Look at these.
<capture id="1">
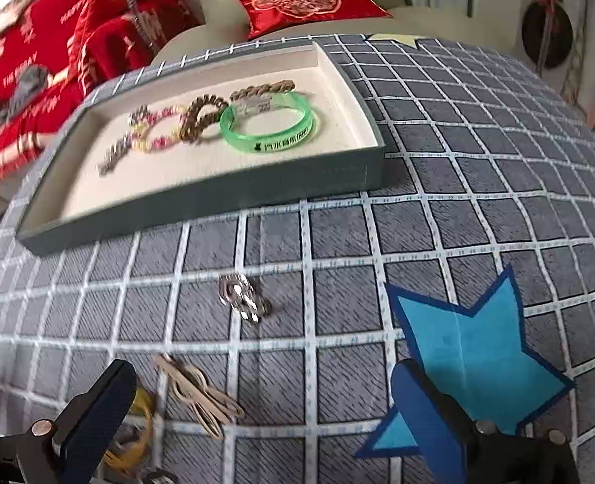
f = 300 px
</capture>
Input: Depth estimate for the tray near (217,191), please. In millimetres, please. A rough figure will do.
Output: 177
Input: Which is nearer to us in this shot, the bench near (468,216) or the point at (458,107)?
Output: bench near (468,216)
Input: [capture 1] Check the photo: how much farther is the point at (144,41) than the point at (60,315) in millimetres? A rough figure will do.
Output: 518
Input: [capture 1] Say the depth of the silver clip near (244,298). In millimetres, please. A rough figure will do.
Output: 156
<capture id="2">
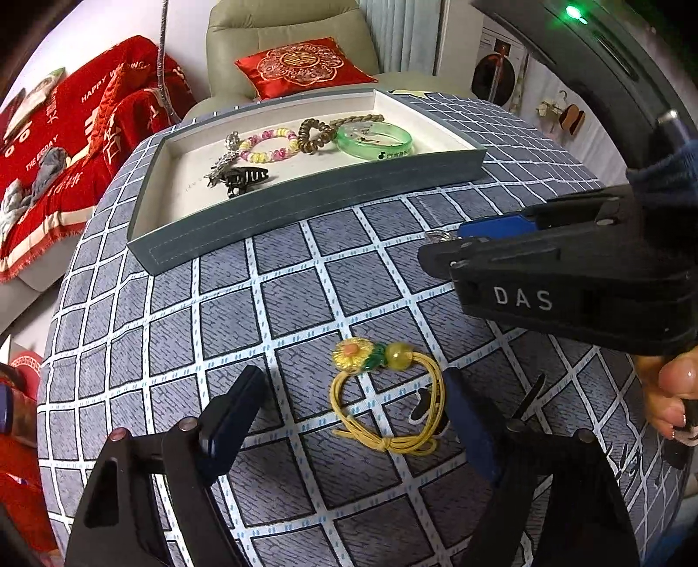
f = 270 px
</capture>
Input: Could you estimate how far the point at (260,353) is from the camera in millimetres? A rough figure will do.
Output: 127
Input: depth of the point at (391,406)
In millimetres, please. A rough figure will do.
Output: 115
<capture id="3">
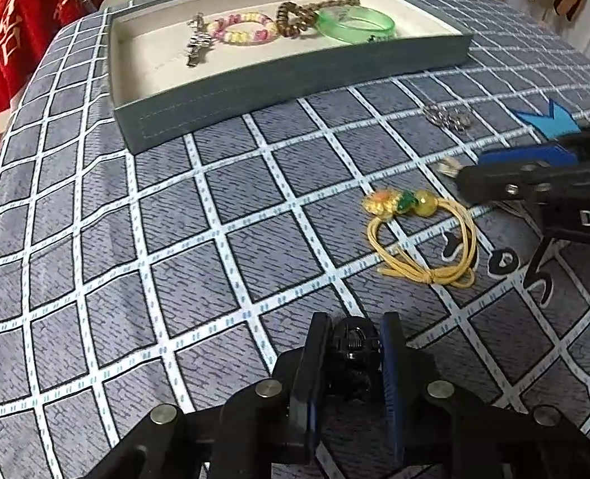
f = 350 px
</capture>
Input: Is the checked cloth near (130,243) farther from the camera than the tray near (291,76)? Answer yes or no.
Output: no
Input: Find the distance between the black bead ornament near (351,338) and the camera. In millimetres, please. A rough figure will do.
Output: 104
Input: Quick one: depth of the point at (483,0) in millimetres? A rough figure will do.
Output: 443
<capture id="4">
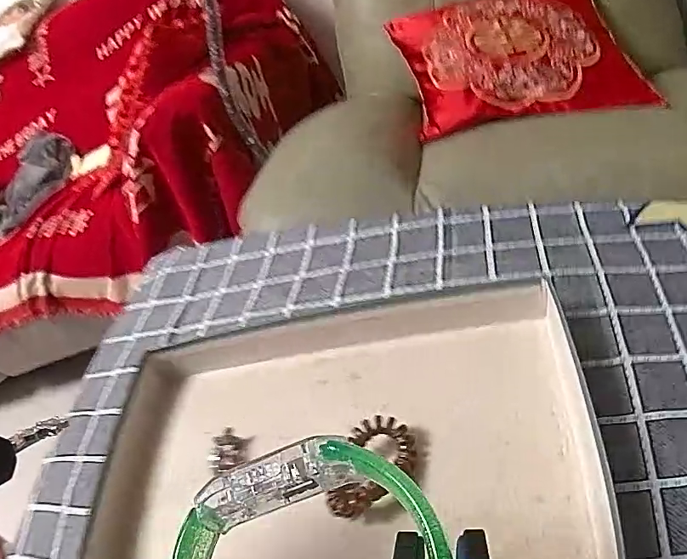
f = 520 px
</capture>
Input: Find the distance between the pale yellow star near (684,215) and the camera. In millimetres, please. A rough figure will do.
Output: 375
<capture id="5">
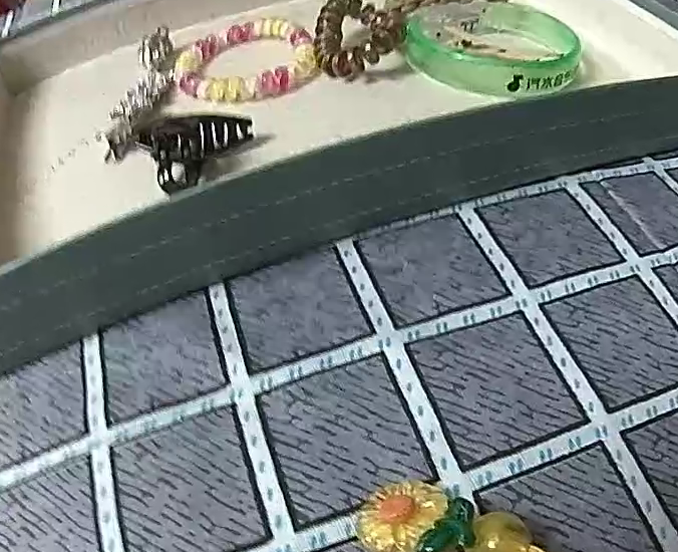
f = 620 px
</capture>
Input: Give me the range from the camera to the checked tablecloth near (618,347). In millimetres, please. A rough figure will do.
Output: 150
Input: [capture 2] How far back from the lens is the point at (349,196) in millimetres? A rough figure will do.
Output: 180
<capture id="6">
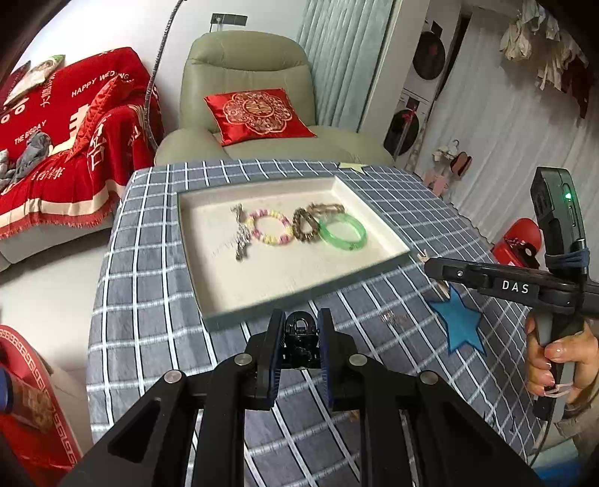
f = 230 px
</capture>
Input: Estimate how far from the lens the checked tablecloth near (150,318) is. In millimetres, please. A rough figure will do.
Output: 198
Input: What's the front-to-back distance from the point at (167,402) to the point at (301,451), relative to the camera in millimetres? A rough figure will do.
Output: 96
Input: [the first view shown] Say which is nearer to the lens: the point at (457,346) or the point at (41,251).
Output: point at (457,346)
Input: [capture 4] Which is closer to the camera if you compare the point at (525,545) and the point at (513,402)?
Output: point at (525,545)
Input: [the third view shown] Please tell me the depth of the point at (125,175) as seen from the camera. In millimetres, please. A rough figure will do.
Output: 184
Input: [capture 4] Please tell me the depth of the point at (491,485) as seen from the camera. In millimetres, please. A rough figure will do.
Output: 244
